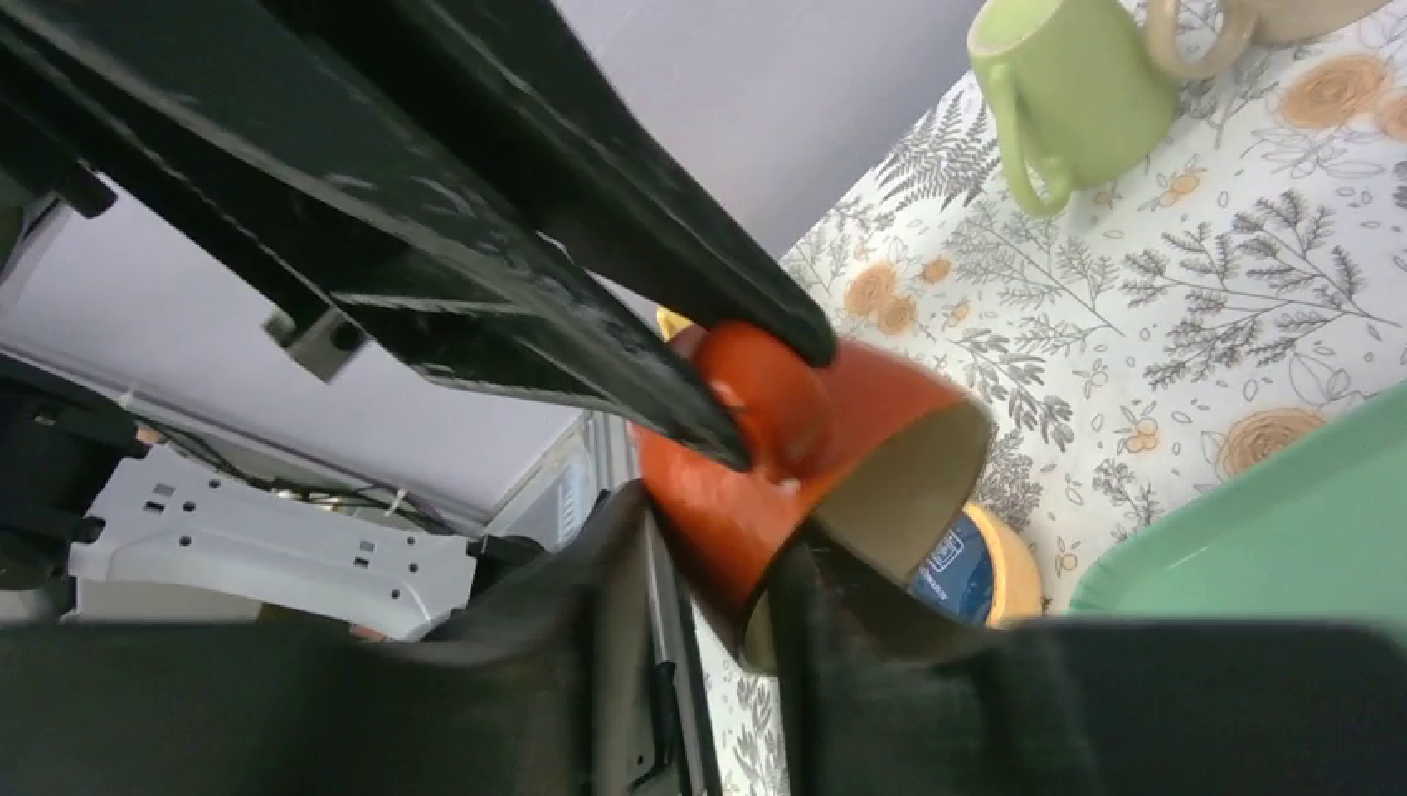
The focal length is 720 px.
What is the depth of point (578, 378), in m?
0.120
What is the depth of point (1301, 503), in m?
0.270
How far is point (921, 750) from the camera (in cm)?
4.6
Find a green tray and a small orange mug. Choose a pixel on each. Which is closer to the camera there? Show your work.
Green tray: pixel (1286, 546), depth ~ 26.8 cm
Small orange mug: pixel (866, 435), depth ~ 10.6 cm
Comparison: 10.6 < 26.8
Closer: small orange mug
